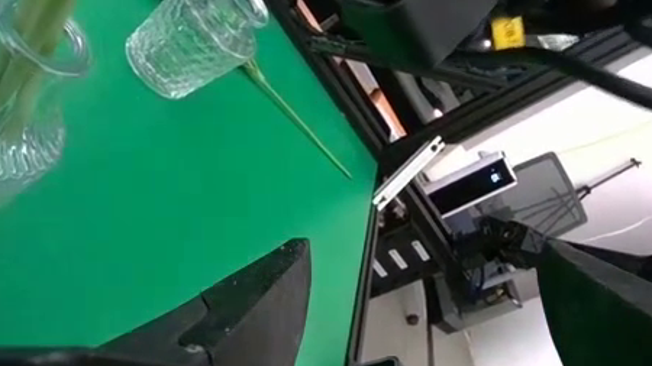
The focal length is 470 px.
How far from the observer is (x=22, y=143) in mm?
159

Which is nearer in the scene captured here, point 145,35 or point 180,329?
point 180,329

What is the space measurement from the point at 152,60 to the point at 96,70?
4.2cm

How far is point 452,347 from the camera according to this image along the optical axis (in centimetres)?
283.5

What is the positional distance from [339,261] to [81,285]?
29.2 centimetres

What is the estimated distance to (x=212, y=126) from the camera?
1.434ft

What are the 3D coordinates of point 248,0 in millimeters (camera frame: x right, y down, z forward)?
(-59, -143, 372)

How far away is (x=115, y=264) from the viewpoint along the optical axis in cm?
29.3

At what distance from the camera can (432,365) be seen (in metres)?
2.472

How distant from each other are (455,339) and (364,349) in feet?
8.976

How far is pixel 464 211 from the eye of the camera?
6.457 ft

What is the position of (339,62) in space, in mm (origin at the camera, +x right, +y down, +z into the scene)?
(26, -204, 795)

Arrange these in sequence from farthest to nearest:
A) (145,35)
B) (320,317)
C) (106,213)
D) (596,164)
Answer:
(596,164), (320,317), (145,35), (106,213)

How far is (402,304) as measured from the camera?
2542 mm

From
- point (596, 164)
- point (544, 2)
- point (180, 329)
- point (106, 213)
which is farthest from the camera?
point (596, 164)

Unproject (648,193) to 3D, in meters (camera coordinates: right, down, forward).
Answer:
(2.063, 0.066, 2.807)

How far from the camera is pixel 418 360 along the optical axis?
92.76 inches

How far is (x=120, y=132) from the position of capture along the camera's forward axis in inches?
13.51

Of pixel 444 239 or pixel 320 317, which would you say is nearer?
pixel 320 317

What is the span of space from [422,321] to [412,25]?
2668mm

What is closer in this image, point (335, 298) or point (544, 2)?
point (544, 2)

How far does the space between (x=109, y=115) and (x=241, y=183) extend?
0.128m

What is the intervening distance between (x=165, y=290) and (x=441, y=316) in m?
2.830
